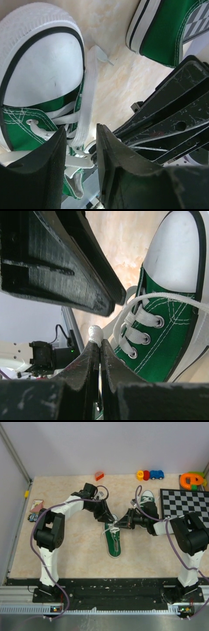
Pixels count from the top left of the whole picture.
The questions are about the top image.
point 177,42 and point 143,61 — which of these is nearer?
point 177,42

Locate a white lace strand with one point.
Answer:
(83, 162)

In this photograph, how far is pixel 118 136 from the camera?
172mm

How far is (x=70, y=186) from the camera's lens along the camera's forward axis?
10.12 inches

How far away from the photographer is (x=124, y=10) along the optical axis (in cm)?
22.5

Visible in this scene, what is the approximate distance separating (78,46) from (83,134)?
7.4 centimetres

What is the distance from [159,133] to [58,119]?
0.286 ft

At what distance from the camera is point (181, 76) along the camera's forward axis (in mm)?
173

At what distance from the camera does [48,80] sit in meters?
0.124

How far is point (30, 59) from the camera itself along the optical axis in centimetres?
10.8

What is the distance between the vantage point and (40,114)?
0.453 feet

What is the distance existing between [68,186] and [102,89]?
152mm

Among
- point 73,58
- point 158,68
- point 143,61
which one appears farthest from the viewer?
point 158,68

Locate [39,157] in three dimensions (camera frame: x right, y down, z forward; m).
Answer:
(-0.028, 0.023, 0.079)

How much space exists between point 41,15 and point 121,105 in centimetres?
33.9

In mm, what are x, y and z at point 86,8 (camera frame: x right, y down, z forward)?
(-17, -89, 173)

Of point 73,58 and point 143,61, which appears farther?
point 143,61

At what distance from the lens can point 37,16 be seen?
10.6 centimetres
